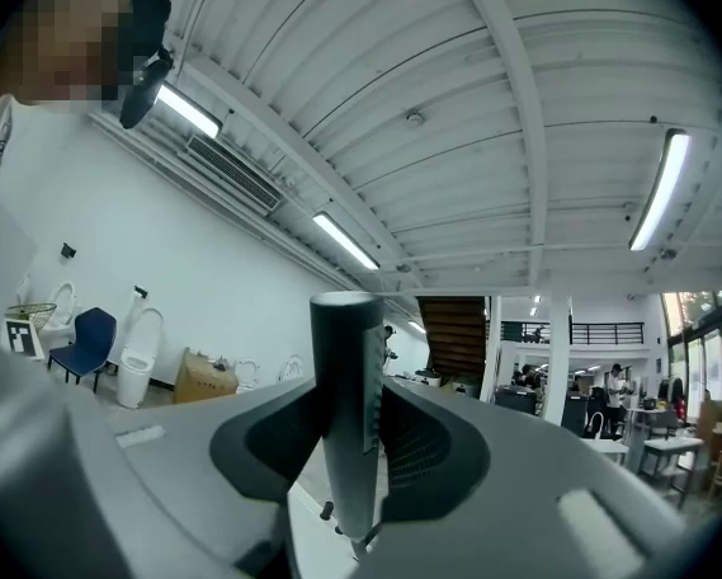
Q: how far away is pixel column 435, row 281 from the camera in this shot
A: 334.1 cm
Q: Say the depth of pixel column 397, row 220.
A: 221.2 cm
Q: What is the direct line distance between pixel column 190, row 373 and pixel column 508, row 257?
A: 389.8 cm
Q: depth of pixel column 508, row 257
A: 218.7 cm
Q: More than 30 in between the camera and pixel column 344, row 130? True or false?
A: true
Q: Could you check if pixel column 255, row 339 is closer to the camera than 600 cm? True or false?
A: true
